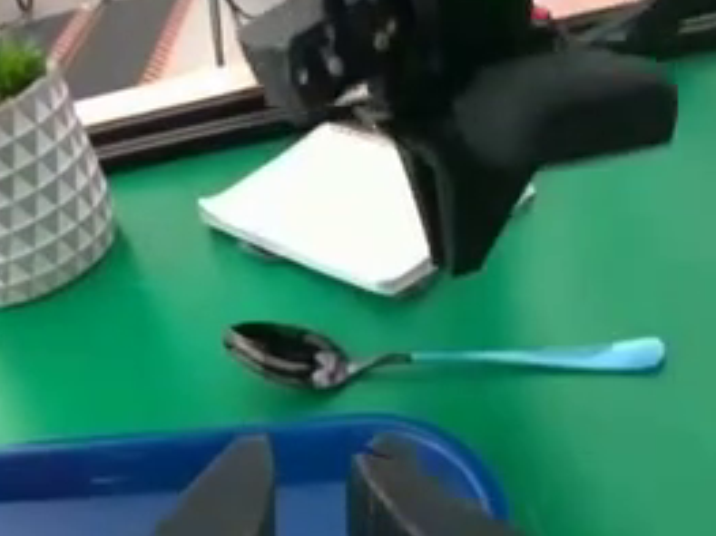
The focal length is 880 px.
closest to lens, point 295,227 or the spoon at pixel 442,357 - the spoon at pixel 442,357
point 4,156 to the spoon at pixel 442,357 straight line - 319 mm
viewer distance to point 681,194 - 579 mm
